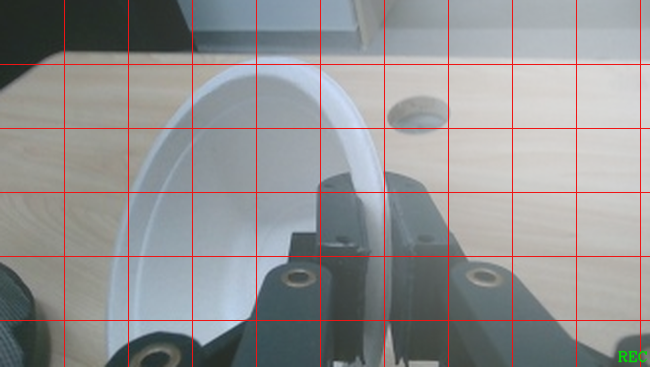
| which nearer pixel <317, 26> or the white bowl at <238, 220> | the white bowl at <238, 220> |
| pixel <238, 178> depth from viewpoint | 8 inches |
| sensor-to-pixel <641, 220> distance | 9 inches |
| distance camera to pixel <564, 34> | 56 inches |
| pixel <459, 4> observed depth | 67 inches |
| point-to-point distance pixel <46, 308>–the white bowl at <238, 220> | 7 inches |
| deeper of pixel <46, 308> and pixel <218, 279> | pixel <46, 308> |
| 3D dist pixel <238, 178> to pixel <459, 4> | 70 inches |
